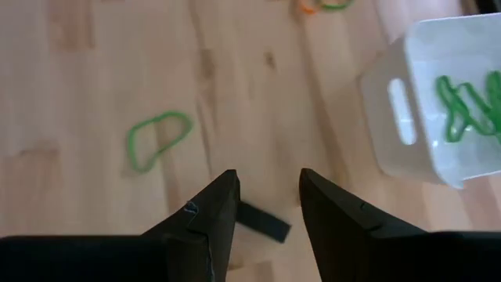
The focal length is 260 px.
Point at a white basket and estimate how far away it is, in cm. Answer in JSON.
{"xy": [449, 47], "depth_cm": 26.8}
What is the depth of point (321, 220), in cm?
8.3
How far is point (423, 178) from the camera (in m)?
0.213
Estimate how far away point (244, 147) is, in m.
0.255
